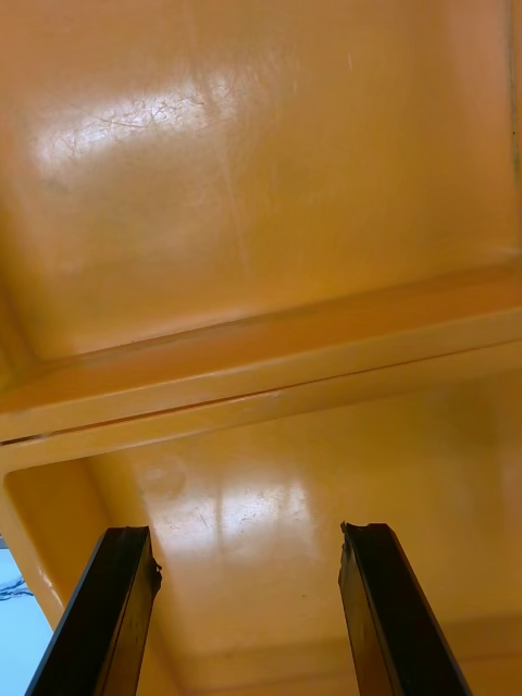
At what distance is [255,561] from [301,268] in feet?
0.71

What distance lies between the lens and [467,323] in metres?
0.19

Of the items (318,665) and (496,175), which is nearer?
(496,175)

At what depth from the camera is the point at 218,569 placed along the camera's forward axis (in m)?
0.32

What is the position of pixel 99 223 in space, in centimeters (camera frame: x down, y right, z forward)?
(-6.6, -8.7, 24.6)

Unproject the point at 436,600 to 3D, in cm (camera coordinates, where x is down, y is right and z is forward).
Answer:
(19.6, 13.9, 31.5)

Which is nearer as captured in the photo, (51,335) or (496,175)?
(496,175)

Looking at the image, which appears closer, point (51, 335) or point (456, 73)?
point (456, 73)

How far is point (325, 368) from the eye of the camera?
0.644 ft

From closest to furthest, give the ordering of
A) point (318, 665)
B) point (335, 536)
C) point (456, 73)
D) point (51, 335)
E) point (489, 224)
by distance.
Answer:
point (456, 73) → point (489, 224) → point (51, 335) → point (335, 536) → point (318, 665)

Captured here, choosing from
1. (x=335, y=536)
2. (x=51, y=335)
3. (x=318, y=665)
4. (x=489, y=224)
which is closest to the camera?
(x=489, y=224)

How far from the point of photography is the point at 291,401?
0.661ft

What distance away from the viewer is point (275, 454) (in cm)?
28.4

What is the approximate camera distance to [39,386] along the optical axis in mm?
238

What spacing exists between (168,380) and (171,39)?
6.80 inches

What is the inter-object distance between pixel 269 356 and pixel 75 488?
0.565 feet

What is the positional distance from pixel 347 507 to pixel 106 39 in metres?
0.31

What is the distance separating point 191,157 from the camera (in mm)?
232

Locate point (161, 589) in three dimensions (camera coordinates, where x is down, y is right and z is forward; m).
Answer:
(0.195, -0.069, 0.327)

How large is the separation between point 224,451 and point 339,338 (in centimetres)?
12.9

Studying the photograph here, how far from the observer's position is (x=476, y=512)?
0.950 feet

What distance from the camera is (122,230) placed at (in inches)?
9.69

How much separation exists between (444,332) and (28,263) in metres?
0.23
